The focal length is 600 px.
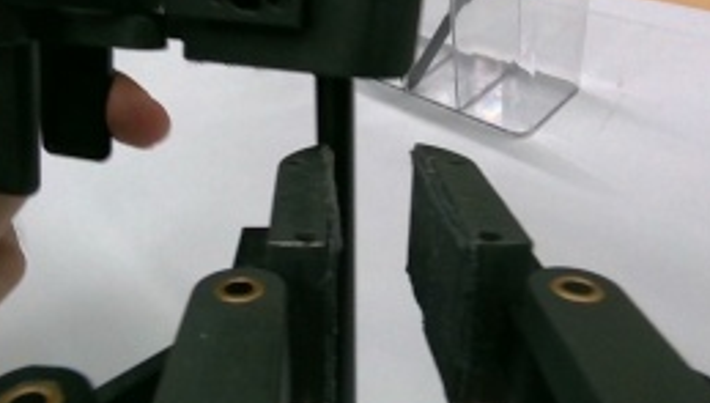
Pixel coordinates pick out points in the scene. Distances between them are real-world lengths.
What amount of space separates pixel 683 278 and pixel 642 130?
95 millimetres

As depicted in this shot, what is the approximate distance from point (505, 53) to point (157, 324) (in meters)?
0.206

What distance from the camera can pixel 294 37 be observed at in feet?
0.327

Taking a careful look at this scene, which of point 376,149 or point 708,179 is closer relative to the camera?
point 708,179

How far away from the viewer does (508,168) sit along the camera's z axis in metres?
0.305

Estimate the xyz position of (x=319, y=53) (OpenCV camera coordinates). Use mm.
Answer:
(-6, -25, 100)

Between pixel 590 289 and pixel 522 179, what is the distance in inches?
9.25

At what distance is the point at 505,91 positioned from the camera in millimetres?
304

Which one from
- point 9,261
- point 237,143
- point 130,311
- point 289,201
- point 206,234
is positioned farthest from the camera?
point 237,143

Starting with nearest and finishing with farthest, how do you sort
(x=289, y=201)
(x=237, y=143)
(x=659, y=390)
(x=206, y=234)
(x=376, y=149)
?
(x=659, y=390) < (x=289, y=201) < (x=206, y=234) < (x=376, y=149) < (x=237, y=143)

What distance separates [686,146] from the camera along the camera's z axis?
11.67 inches

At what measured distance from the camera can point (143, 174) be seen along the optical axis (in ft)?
1.151

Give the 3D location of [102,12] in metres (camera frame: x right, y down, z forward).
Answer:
(-0.042, -0.032, 0.096)

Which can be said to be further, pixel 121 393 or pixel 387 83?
pixel 387 83

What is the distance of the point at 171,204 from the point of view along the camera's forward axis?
326 mm

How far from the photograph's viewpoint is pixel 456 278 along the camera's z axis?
78mm

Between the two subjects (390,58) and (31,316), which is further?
(31,316)

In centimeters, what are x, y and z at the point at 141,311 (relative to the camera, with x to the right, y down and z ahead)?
(-9.9, 5.1, 27.5)

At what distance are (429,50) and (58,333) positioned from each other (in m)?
0.235

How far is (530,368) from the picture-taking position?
0.072m

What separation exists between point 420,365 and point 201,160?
18.6cm

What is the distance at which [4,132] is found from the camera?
0.118 meters
